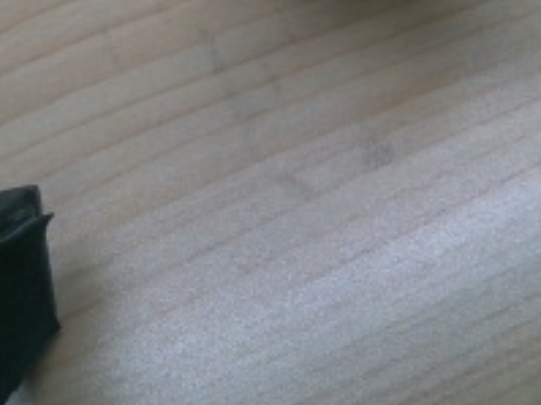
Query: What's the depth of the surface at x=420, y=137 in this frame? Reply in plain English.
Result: The camera is 4.5 inches from the surface at x=420, y=137.
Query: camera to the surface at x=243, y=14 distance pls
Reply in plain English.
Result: About 4.9 inches from the camera.
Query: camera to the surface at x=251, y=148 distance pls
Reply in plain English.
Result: I'd say 4.4 inches.
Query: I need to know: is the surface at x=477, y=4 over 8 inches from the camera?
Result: No.
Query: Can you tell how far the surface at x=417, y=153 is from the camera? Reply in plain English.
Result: Looks like 4.4 inches.
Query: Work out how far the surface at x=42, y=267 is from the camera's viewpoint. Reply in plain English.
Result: Around 3.3 inches.
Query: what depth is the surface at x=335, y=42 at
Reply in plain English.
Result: Estimated at 4.8 inches.
